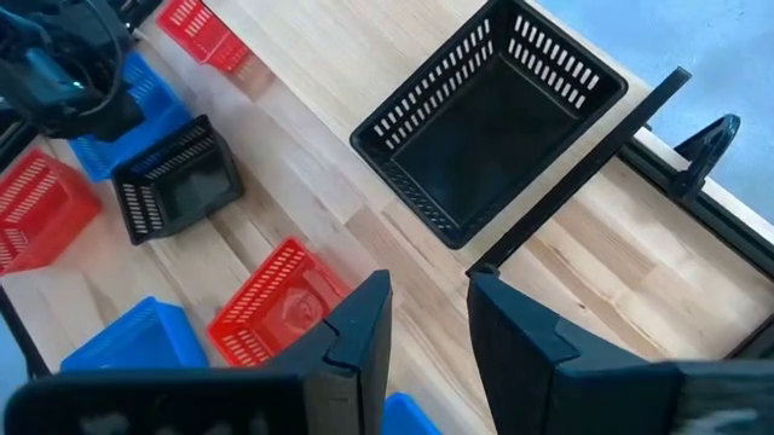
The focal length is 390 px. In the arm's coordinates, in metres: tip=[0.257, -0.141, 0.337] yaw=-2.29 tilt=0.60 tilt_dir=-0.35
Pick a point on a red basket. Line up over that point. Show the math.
Red basket: pixel (292, 294)
Spot straight below the gripper: (477, 293)
Gap right in the picture ~ -0.225 m
Gap up in the picture ~ -0.001 m
Picture right, in the arm's axes = (cos(yaw), sin(yaw)) = (cos(-2.29), sin(-2.29)) = (-0.659, -0.752)
Picture up, in the arm's axes = (-sin(yaw), cos(yaw)) = (0.752, -0.659)
Move = gap right * picture right + gap up * picture up = -0.225 * (-0.659, -0.752) + (-0.001) * (0.752, -0.659) = (0.148, 0.170) m
Goal = tip + move = (0.257, -0.141) + (0.148, 0.170) = (0.405, 0.029) m
Length of the move = sqrt(0.148**2 + 0.170**2) = 0.225 m
Lined up before moving (within 0.02 m)? 0.225 >= 0.02, so no
